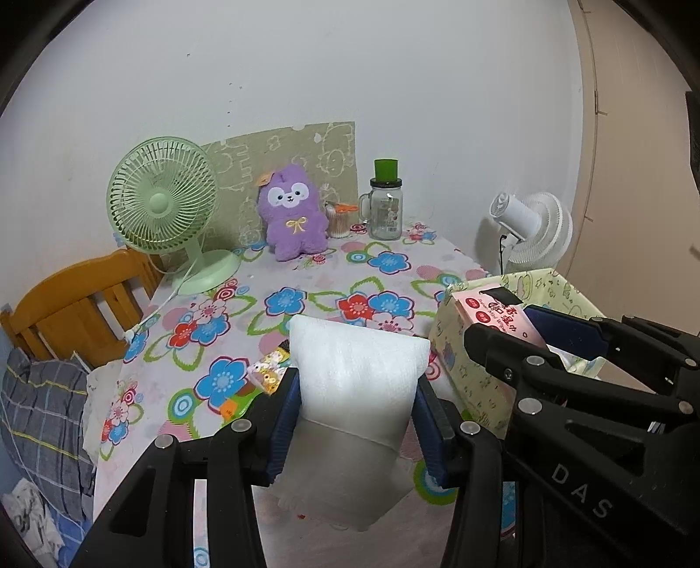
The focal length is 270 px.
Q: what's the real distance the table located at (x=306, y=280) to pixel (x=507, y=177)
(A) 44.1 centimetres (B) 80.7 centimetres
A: B
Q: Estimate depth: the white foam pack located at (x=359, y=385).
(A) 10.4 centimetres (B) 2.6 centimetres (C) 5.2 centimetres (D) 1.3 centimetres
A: A
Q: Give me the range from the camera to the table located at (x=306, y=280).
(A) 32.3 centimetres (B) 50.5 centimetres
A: B
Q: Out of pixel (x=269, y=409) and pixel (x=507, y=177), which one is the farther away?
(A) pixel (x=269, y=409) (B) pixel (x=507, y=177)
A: B
